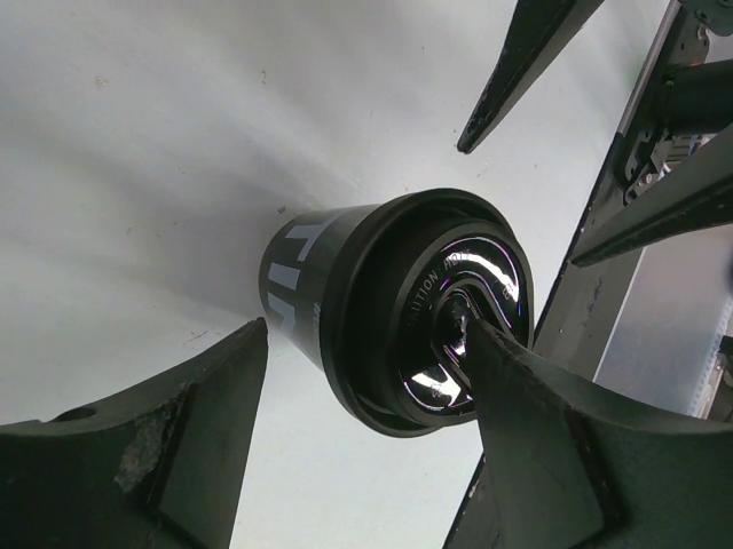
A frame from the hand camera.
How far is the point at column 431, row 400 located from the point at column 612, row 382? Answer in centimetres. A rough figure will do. 42 centimetres
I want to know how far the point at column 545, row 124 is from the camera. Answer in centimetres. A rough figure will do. 33 centimetres
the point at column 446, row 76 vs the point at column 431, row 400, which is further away the point at column 446, row 76
